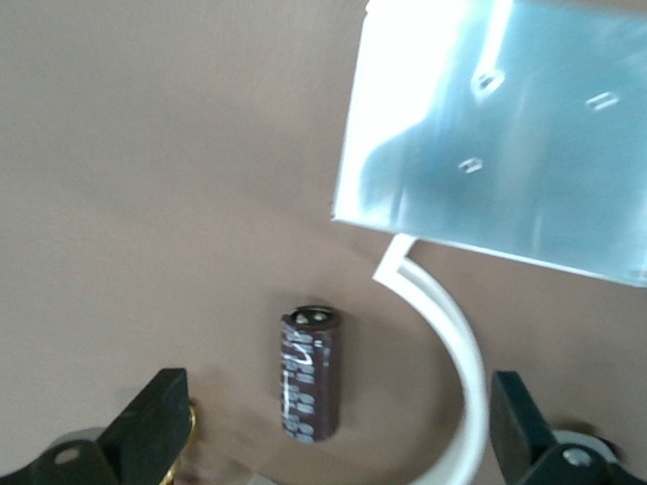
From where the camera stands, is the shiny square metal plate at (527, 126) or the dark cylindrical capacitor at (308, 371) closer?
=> the shiny square metal plate
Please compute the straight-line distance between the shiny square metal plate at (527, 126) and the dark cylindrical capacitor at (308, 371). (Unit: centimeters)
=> 15.2 centimeters
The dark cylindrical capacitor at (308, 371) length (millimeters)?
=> 67 millimeters
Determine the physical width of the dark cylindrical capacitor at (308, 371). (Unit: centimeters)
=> 3.1 centimeters
